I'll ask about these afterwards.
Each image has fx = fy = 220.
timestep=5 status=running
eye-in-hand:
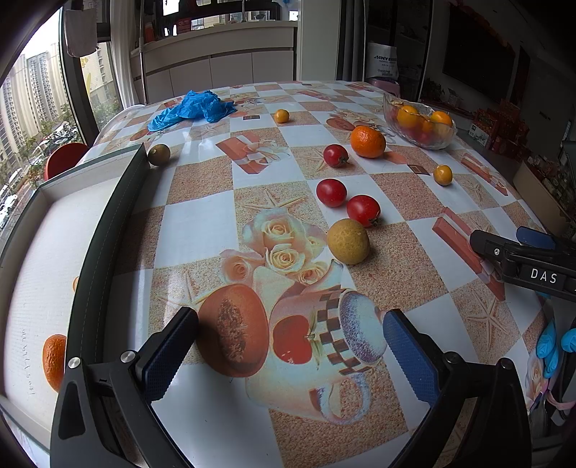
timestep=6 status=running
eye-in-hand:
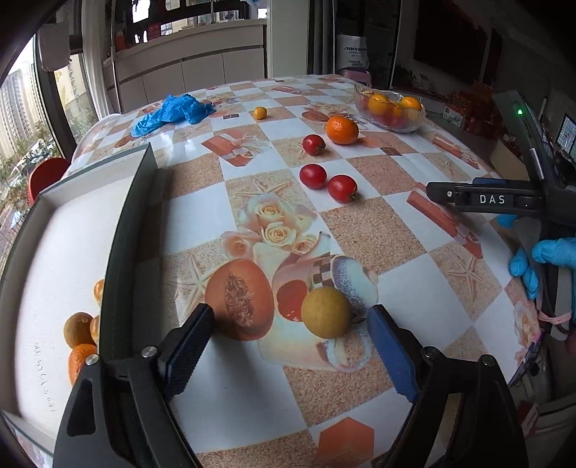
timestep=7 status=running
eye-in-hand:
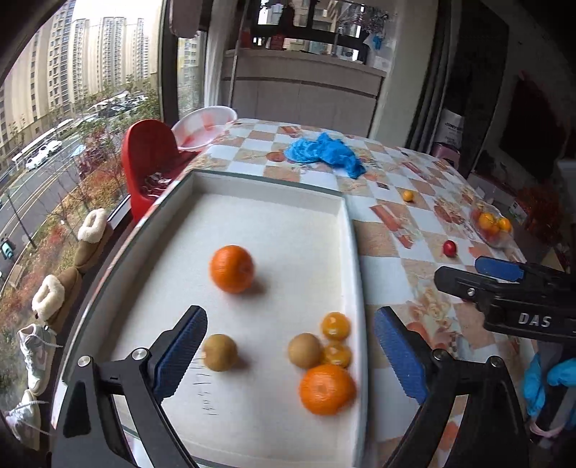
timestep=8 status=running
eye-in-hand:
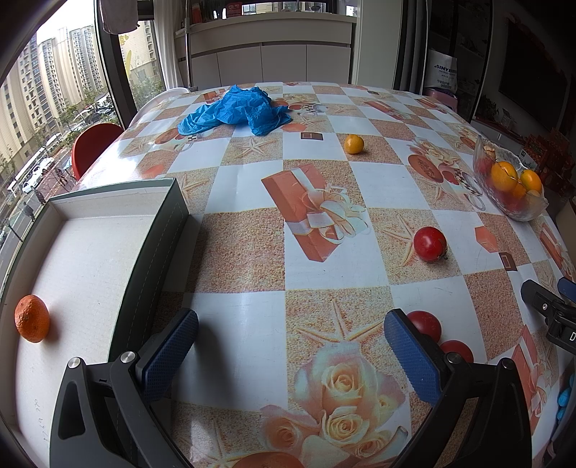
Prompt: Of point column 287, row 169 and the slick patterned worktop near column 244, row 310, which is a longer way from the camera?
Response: Point column 287, row 169

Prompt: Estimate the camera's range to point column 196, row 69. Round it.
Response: 101cm

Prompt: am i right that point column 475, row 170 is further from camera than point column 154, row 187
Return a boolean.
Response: True

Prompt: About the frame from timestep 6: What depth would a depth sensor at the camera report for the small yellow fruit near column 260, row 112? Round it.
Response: 28cm

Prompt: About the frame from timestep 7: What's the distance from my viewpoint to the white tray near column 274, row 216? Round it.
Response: 27cm

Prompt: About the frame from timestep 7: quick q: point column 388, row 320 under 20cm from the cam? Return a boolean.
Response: True

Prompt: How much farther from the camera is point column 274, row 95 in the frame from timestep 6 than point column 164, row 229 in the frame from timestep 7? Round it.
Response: 16cm

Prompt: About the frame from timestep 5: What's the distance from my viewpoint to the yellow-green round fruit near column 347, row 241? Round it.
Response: 12cm

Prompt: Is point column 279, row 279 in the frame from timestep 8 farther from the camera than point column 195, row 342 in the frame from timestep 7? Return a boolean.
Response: True

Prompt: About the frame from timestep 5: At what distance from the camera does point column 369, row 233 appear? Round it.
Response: 15cm

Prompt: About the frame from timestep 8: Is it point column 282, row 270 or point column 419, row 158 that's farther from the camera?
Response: Point column 419, row 158

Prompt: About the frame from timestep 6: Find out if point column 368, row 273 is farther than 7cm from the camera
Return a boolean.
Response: True

